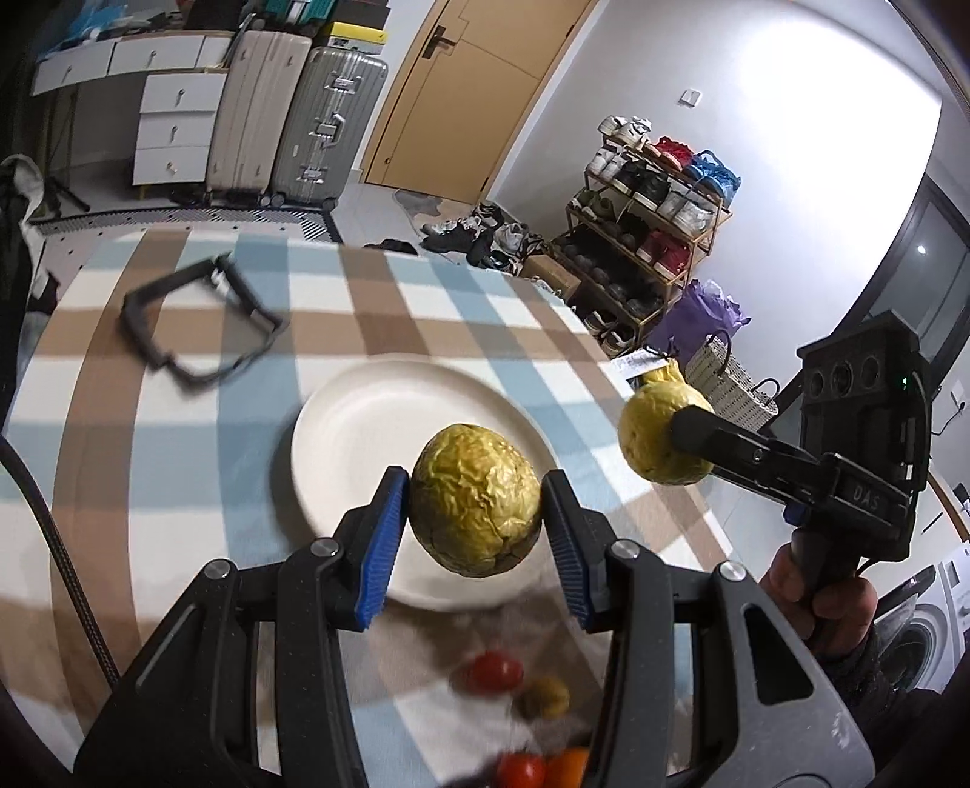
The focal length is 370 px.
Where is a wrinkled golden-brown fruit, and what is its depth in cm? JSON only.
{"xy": [476, 500], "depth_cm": 9.8}
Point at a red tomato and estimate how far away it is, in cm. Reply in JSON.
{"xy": [493, 671], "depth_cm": 15.7}
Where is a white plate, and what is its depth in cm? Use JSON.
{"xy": [340, 437], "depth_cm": 24.6}
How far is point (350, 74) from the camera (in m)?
1.048
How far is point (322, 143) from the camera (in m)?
1.244
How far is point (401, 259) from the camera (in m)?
0.483
